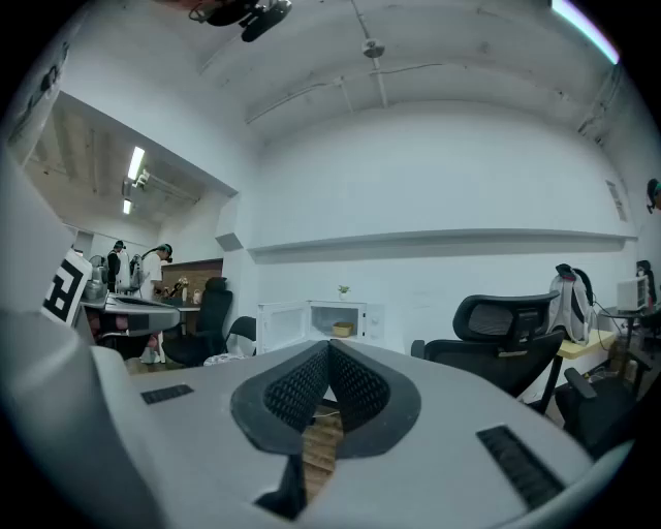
Judging by depth only, is the spot at x=211, y=255 nearer to the viewer than the spot at x=300, y=157? Answer yes or no. no
Judging by depth only, is the spot at x=356, y=193 nearer to the viewer than the spot at x=246, y=253? Answer yes or no. yes
Judging by depth only, is the spot at x=214, y=166 nearer to the viewer than the spot at x=305, y=360? Answer yes or no. no
Where along the depth axis is the spot at x=231, y=297, counting from the camera? Use a full sentence. The distance between the lens and the spot at x=231, y=297 is 1.48 m.
The spot at x=300, y=157 is how far from the spot at x=214, y=166? Use a full sentence. The actual distance between the spot at x=214, y=166 and the spot at x=300, y=157 is close to 0.97 m.
Length of the straight line joining the spot at x=246, y=253 and the spot at x=305, y=360? Use a full sentence. A straight line from the spot at x=246, y=253 to the spot at x=305, y=360 would be 1.80 m long.
